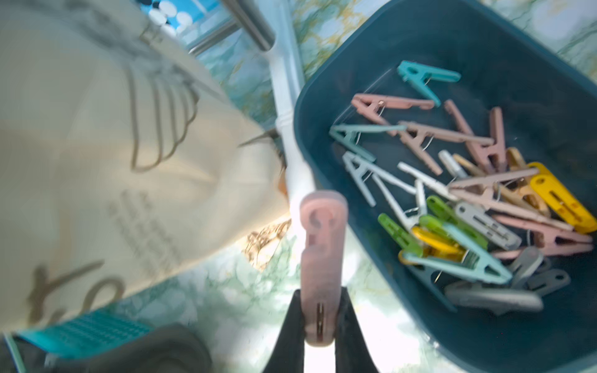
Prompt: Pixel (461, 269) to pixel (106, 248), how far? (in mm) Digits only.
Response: 219

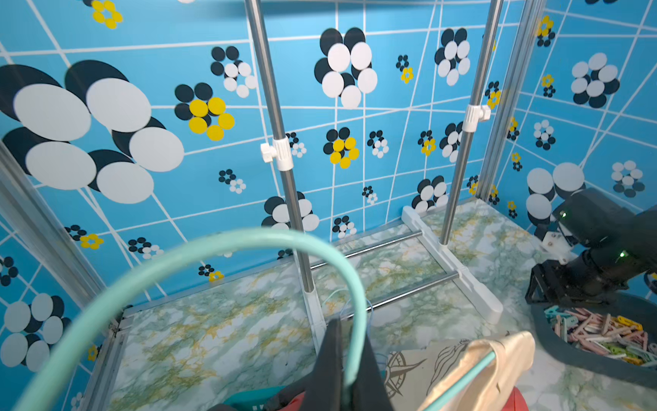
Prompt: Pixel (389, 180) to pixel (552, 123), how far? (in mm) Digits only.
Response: 485

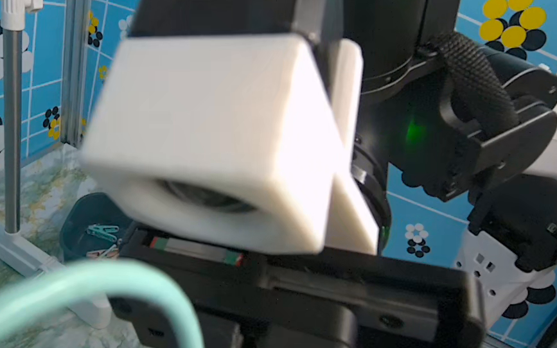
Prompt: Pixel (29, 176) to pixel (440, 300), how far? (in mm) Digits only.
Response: 877

